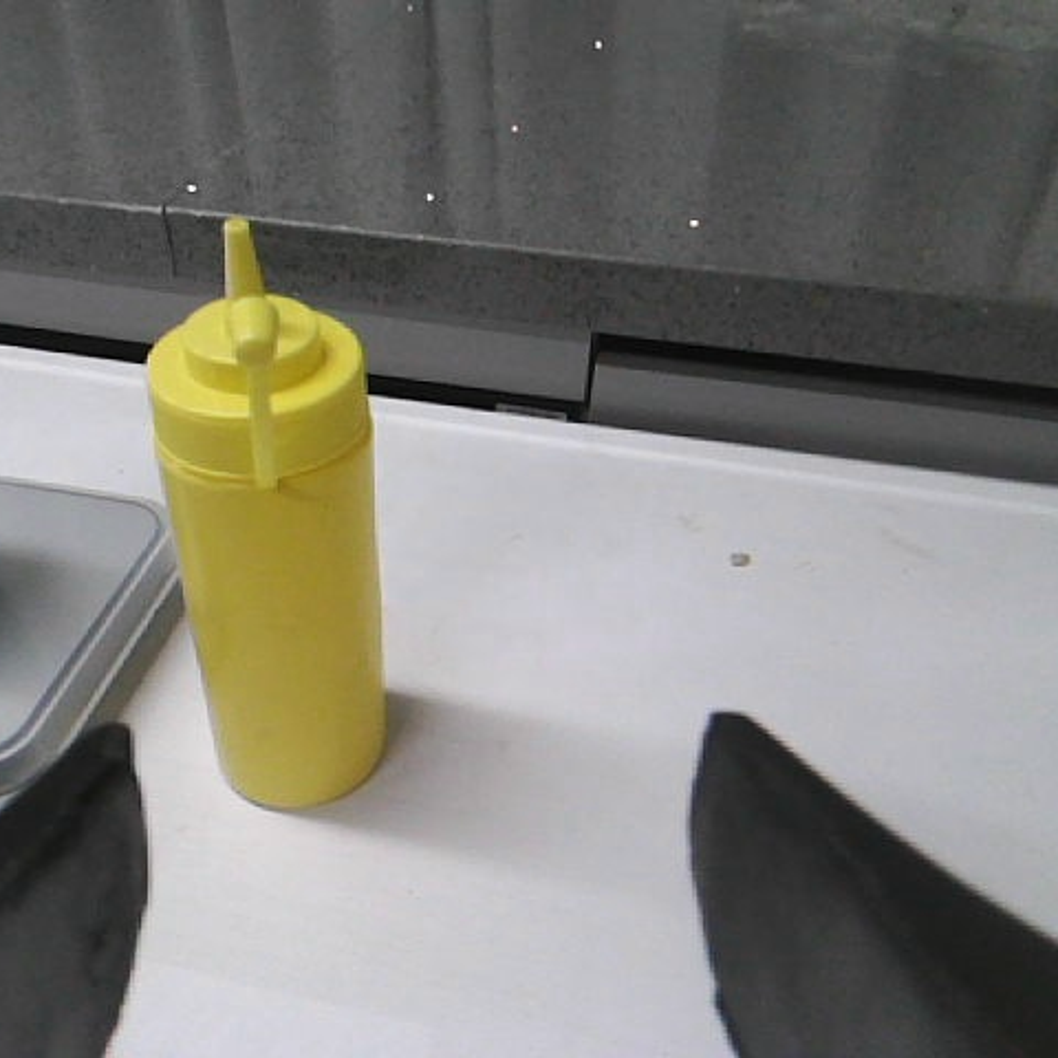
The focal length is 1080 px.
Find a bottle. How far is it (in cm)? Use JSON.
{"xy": [263, 430], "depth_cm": 28.1}
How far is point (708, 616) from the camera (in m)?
0.456
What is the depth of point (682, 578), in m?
0.475
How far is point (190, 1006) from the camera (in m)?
0.325
